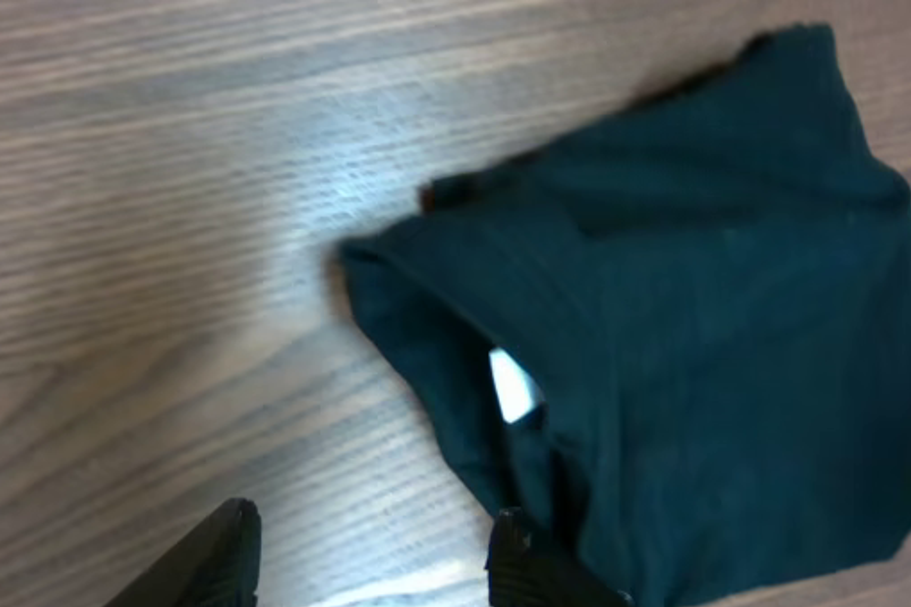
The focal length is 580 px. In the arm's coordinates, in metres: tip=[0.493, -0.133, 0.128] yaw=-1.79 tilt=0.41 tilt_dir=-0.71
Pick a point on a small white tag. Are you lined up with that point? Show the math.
Small white tag: pixel (518, 393)
Going straight down, the gripper lands at: (308, 376)
Gap right in the image: about 0.078 m
Gap up in the image: about -0.005 m
Image right, in the arm's axes = (cos(yaw), sin(yaw)) = (cos(-1.79), sin(-1.79)) = (-0.217, -0.976)
Image up, in the arm's axes = (-sin(yaw), cos(yaw)) = (0.976, -0.217)
Move = gap right * image right + gap up * image up = 0.078 * (-0.217, -0.976) + (-0.005) * (0.976, -0.217) = (-0.022, -0.075) m
Goal = tip + move = (0.493, -0.133) + (-0.022, -0.075) = (0.471, -0.208) m
Distance to move = sqrt((-0.022)^2 + (-0.075)^2) = 0.078 m
Lined up (within 0.02 m)? 0.078 >= 0.02, so no
